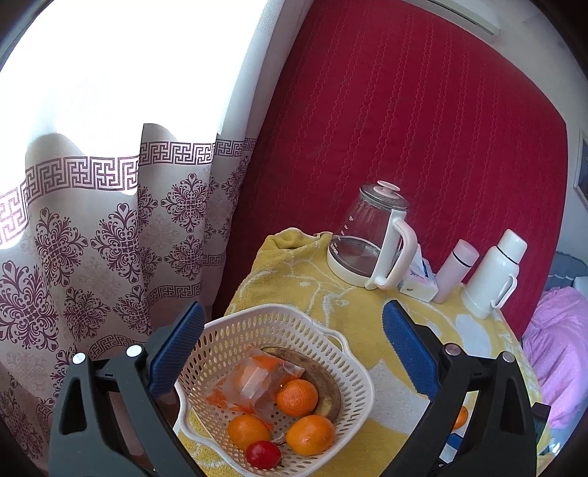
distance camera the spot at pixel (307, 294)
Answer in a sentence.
Seen from the camera, the spot at pixel (307, 294) lies at a depth of 0.381 metres.
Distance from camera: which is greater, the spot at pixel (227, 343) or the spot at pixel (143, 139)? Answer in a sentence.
Out of the spot at pixel (227, 343) and the spot at pixel (143, 139), the one further from the camera is the spot at pixel (143, 139).
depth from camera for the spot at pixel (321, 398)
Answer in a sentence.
Along the camera's viewing axis, the spot at pixel (321, 398) is 0.181 metres out.
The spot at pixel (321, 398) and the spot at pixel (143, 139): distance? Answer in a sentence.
The 3D distance between the spot at pixel (321, 398) and the spot at pixel (143, 139) comes to 0.507 metres.
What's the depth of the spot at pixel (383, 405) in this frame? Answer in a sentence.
The range from the camera to the spot at pixel (383, 405) is 0.222 metres.
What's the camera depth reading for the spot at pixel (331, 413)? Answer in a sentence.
The distance between the lens and the spot at pixel (331, 413) is 0.168 metres.
